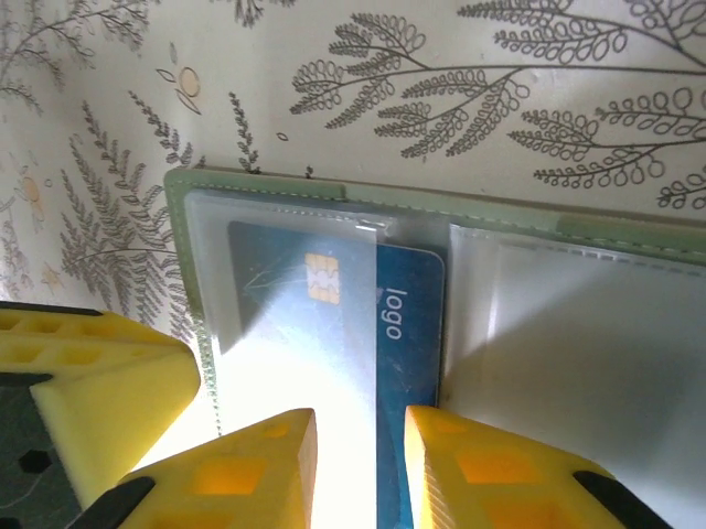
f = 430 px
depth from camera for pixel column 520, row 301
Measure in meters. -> Depth: 0.082m.
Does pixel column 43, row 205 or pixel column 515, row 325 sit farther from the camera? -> The more distant is pixel column 43, row 205.
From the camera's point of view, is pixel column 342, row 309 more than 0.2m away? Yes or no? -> no
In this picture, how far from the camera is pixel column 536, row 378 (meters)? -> I'd say 0.086m.
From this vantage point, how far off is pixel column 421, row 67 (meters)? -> I'd say 0.078m.
